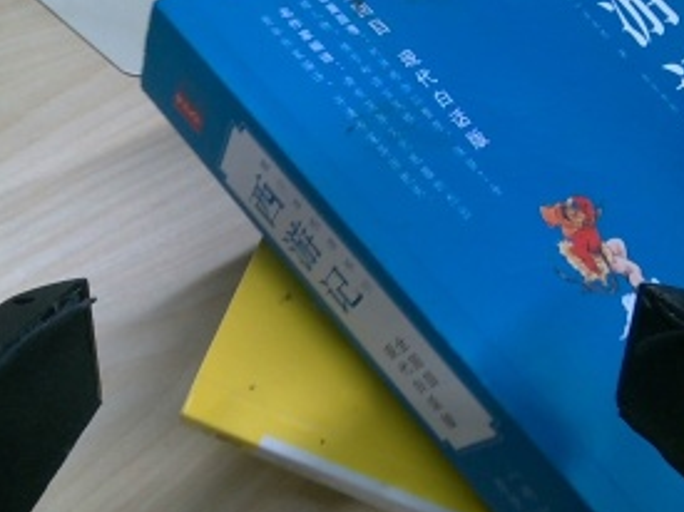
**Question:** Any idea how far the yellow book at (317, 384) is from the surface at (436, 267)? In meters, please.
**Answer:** approximately 0.045 m

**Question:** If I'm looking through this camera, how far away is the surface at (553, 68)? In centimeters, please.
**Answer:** approximately 15.4 cm

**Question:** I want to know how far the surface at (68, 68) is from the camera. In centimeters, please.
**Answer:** approximately 22.4 cm

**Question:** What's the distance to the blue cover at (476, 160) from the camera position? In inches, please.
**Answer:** approximately 5.3 in

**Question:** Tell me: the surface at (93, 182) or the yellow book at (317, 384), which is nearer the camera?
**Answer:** the yellow book at (317, 384)

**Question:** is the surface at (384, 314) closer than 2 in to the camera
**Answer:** no

